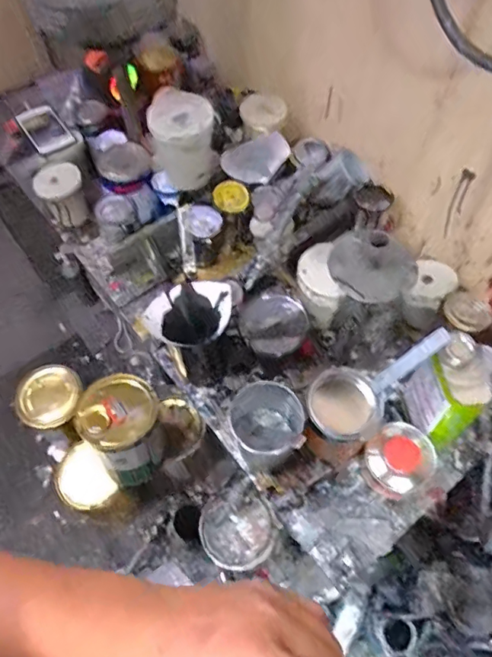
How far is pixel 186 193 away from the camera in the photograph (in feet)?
3.203

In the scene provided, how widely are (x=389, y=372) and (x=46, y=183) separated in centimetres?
75.9

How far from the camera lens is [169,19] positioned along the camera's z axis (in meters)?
1.058

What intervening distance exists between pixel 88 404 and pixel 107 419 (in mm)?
61

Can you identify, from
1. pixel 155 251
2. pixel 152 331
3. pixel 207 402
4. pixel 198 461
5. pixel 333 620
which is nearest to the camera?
pixel 152 331

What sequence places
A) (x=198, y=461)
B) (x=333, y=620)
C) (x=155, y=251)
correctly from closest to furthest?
(x=155, y=251)
(x=333, y=620)
(x=198, y=461)

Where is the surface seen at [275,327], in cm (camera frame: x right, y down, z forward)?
(4.9, -0.2, 83.7)

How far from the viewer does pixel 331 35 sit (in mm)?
931

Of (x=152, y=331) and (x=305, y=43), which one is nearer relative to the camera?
(x=152, y=331)

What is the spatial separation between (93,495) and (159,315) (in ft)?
1.894

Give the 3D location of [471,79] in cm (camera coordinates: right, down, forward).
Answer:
(31.3, -34.4, 69.3)

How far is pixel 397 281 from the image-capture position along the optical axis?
0.638m

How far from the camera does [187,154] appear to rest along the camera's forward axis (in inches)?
36.12

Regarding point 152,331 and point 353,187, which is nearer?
point 152,331

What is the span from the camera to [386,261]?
2.093 ft

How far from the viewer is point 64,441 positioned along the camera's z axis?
4.520ft

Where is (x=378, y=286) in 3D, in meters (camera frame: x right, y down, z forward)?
(0.170, -0.054, 0.641)

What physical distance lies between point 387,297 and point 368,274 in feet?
0.125

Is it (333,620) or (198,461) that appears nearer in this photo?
(333,620)

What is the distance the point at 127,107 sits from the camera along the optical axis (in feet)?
3.664

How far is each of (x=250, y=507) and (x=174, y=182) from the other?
69.8 cm

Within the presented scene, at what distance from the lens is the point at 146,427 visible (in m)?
1.028

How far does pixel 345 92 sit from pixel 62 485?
1.014 metres
